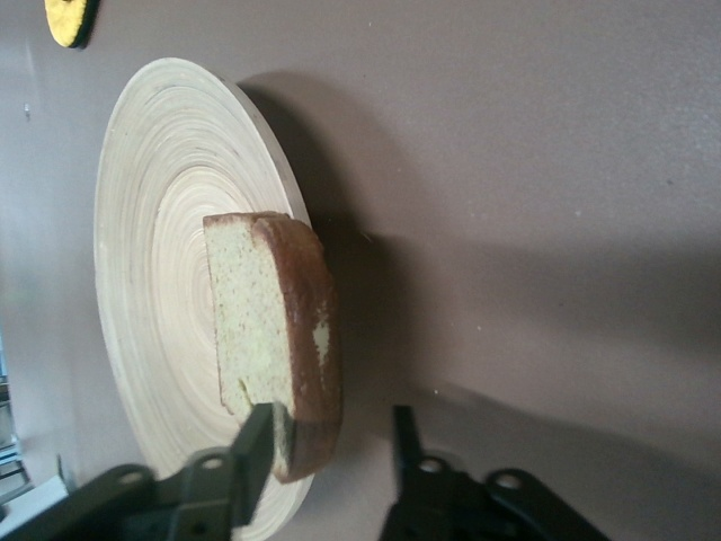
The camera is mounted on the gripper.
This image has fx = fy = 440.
[request] Where along the depth axis is the spot at pixel <207, 269>, counting from the camera? Report lengths in inches.
[reply] Roughly 12.0 inches.
[request] Where along the depth axis is the plate located at <159, 225>, counting from the camera? Report lengths in inches.
[reply] Roughly 13.3 inches.
[request] Where along the depth axis is the spot at pixel <108, 397>, counting from the camera? Report lengths in inches.
[reply] Roughly 21.7 inches.
[request] Where along the depth axis is the spot at pixel <290, 188>, counting from the camera? Report lengths in inches.
[reply] Roughly 7.3 inches.
[request] Where along the depth axis is the bread located at <276, 339>, counting from the camera? Report lengths in inches.
[reply] Roughly 6.3 inches.
[request] Where along the depth axis is the spot at pixel <590, 318>, counting from the camera? Report lengths in inches.
[reply] Roughly 5.8 inches.
[request] What is the Euclidean distance between the bread located at <276, 339> and the plate located at <159, 225>? Report lengths in inches.
[reply] That's roughly 8.9 inches.
